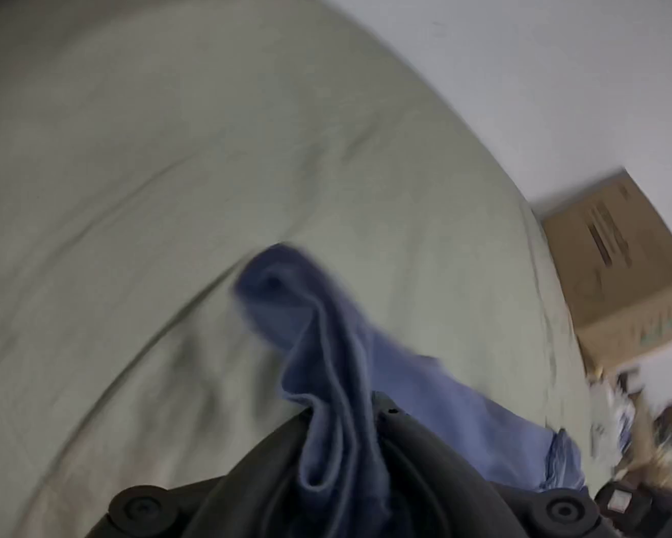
the spot at pixel (116, 340) further than 30 centimeters from cam
Write 1 for yes and 0 for no. -> 0
Estimate the distance from the camera to the spot at pixel (260, 165). -> It's about 23.2 centimeters away.
Say how far the spot at pixel (128, 293) is from the spot at pixel (564, 74). -> Looks like 119.8 centimeters.
the depth at the spot at pixel (450, 311)? -> 30.5 centimeters or so.
